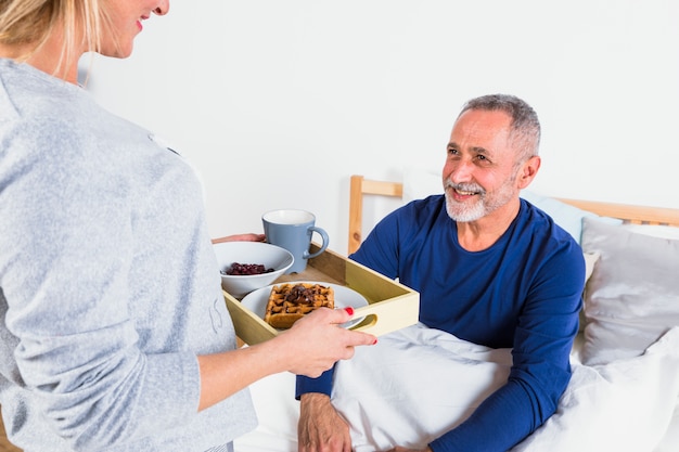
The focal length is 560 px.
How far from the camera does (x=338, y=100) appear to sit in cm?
212

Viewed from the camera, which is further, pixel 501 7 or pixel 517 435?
pixel 501 7

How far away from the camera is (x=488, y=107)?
1.39 metres

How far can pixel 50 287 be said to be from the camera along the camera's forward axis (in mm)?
530

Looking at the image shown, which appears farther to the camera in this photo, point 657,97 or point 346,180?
point 346,180

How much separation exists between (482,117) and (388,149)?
2.41 ft

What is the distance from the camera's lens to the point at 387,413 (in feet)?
4.19

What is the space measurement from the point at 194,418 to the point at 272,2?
1.76 m

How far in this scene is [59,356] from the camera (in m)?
0.56

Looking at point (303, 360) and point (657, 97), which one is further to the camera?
point (657, 97)

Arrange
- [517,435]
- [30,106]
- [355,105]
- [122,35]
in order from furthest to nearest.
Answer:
1. [355,105]
2. [517,435]
3. [122,35]
4. [30,106]

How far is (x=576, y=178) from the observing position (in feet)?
6.25

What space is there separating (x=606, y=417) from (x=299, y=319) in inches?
30.7

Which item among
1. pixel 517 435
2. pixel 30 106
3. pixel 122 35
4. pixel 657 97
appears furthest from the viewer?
pixel 657 97

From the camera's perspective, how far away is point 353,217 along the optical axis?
2.17 metres

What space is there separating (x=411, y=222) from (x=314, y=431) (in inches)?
23.5

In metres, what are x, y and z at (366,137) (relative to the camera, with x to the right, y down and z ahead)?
(0.10, -0.34, 2.12)

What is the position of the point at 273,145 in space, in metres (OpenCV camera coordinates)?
(-0.26, -0.32, 2.26)

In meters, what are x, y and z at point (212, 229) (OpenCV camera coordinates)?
(-0.56, 0.01, 2.47)

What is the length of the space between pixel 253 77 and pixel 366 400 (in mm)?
1415

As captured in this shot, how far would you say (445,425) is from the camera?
1244 millimetres

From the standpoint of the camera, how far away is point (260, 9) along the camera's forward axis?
215 centimetres

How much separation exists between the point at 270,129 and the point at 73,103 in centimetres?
167
